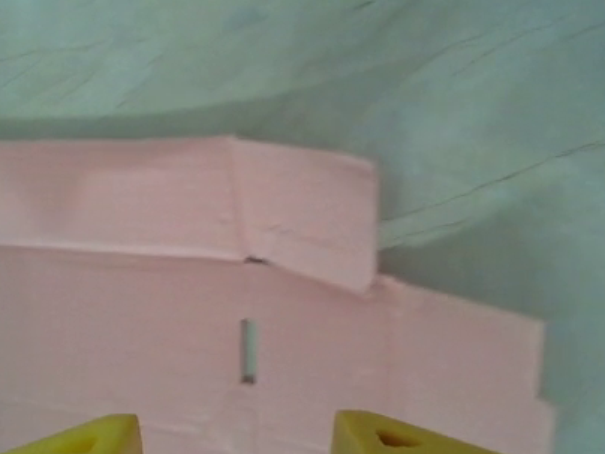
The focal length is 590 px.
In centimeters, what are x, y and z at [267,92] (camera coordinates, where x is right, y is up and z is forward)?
(-1.0, 3.9, 17.1)

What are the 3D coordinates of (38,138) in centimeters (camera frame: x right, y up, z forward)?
(-9.1, 3.1, 19.3)

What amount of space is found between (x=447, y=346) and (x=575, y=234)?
0.043 meters

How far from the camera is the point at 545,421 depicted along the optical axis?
0.527 feet

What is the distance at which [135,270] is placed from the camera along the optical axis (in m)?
0.188

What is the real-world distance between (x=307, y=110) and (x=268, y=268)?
0.048 meters

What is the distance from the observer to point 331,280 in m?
0.167

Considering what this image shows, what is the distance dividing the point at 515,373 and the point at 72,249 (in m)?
0.141

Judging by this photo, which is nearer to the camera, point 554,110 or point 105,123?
point 554,110

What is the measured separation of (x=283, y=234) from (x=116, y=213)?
2.30 inches

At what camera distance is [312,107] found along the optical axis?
168 millimetres

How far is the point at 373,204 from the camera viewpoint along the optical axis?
15.7 centimetres

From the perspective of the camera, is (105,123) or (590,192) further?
(105,123)

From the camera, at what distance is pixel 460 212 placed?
0.162 metres

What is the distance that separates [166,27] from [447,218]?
100 millimetres

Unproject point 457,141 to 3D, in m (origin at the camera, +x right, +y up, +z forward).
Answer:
(0.040, 0.022, 0.160)

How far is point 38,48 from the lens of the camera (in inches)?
7.45

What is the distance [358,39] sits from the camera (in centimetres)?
16.3

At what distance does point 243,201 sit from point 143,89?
0.049m

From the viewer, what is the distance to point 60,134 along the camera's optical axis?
190 millimetres

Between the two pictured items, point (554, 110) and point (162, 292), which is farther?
point (162, 292)
